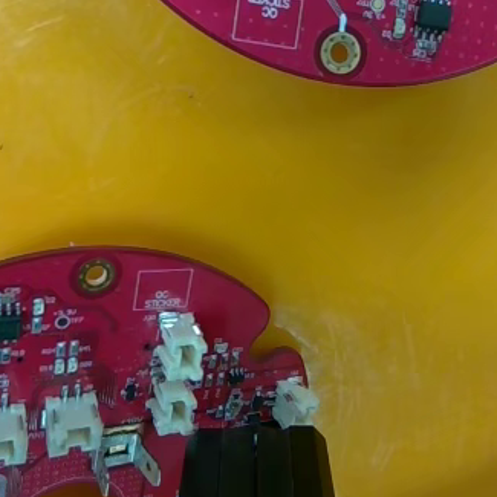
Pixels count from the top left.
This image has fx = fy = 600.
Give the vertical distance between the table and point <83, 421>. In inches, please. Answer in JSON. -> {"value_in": 0.7}
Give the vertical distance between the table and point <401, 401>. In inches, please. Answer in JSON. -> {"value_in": 0.0}
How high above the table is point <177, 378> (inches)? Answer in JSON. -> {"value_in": 0.7}
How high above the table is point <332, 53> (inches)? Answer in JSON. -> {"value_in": 0.6}
